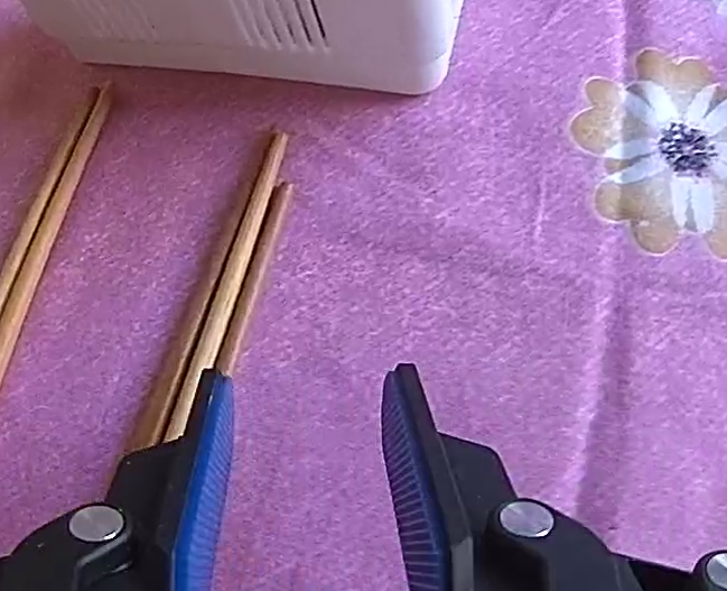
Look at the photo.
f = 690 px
Looking at the point at <21, 51> and the point at <671, 359>, what sits nearer the lens is the point at <671, 359>.
For the point at <503, 427> versus the point at <280, 136>, closer to the camera is the point at <503, 427>.
The camera is separated from the point at <169, 518> by 8 cm.
The real-world distance between the point at <169, 518> and the point at <503, 427> is approximately 9 cm.
The real-world distance between the point at <21, 51> and the point at <332, 216> is approximately 15 cm.
The distance from the camera to the point at <446, 73> is 19 cm.
Going straight from the point at <280, 136> to the point at <671, 359> covers 12 cm.
